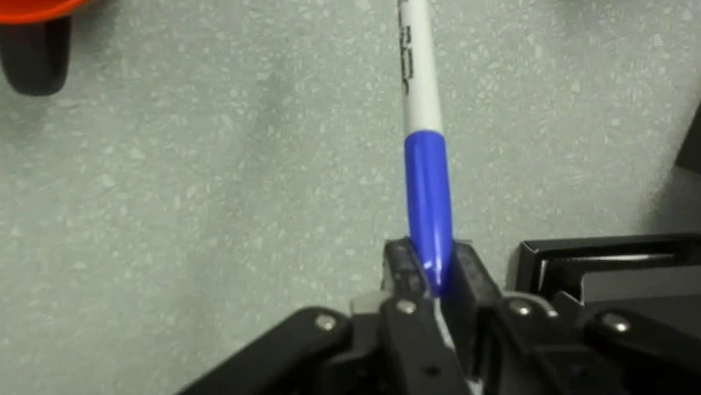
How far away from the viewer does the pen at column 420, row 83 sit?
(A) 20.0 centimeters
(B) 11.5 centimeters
(A) 20.0 centimeters

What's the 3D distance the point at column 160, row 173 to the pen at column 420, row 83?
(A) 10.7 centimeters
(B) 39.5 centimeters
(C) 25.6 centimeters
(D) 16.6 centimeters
(D) 16.6 centimeters

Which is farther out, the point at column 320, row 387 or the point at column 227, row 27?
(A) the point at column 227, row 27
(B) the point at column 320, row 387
(A) the point at column 227, row 27

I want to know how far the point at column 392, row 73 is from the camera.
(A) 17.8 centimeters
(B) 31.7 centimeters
(B) 31.7 centimeters

